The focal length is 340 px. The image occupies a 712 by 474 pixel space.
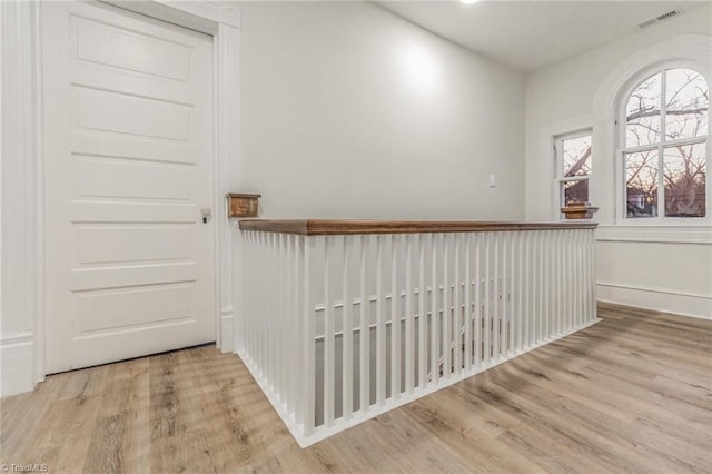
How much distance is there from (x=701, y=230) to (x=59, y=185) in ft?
14.7

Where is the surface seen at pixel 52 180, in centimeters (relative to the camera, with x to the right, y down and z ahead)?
(-152, -28, 169)

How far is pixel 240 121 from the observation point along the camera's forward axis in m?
2.07

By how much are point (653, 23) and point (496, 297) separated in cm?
308

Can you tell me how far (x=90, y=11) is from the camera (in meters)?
1.76

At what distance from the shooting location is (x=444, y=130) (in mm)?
3260

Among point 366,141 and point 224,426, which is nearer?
point 224,426

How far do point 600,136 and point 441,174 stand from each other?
5.45 ft

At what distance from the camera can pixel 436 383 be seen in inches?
62.6

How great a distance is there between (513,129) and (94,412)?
432cm

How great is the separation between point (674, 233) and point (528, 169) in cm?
152

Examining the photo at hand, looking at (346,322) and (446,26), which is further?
(446,26)

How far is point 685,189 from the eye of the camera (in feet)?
9.50

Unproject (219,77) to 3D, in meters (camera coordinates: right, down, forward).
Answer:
(-0.82, -0.96, 2.03)

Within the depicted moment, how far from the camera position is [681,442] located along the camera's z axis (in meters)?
1.20

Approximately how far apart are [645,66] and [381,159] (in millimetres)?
2627

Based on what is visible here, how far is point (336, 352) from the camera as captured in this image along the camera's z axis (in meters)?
2.42

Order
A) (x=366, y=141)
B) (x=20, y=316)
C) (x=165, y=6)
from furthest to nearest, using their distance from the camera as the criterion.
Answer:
1. (x=366, y=141)
2. (x=165, y=6)
3. (x=20, y=316)

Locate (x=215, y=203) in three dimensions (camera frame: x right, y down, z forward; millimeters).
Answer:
(-853, -206, 2045)

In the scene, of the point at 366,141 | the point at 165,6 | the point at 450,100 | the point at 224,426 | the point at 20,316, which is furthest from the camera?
the point at 450,100

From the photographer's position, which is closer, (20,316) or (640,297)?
(20,316)

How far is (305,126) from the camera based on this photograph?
7.68 feet

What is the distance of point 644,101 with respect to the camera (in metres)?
3.16
